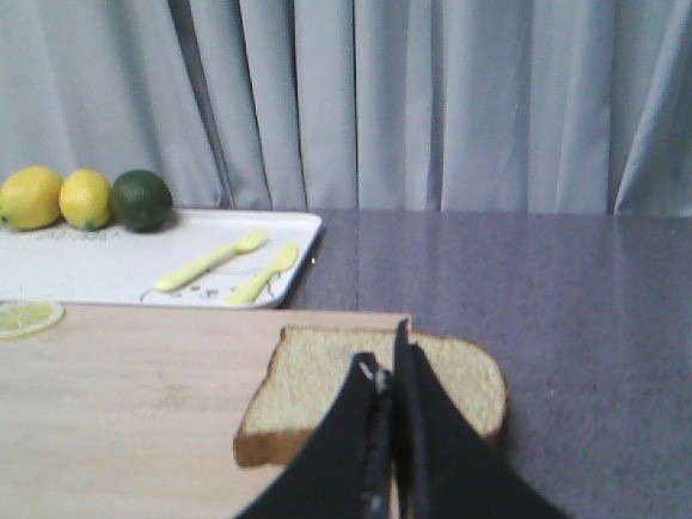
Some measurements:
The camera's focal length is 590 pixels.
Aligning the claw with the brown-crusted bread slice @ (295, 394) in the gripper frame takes 5.0 centimeters to the left and 12.5 centimeters down.
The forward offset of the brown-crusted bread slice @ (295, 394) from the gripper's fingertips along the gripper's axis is 17.4 centimeters.
